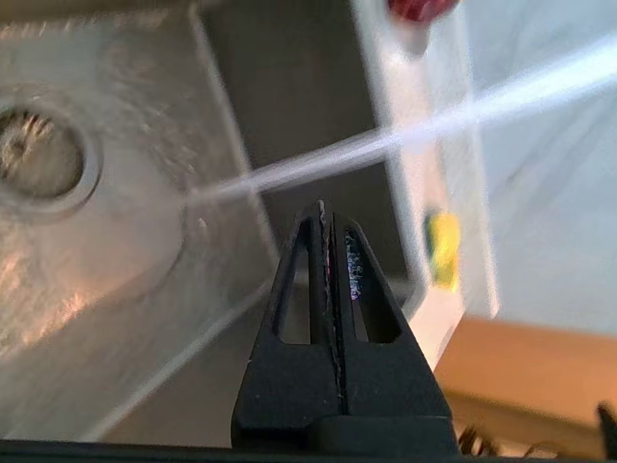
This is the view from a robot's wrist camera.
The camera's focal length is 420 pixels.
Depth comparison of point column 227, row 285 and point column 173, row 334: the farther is point column 227, row 285.
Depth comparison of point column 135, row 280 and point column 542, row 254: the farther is point column 542, row 254.
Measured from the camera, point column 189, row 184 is 482mm away.
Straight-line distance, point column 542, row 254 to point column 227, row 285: 393mm.
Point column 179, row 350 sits 462mm from the camera.
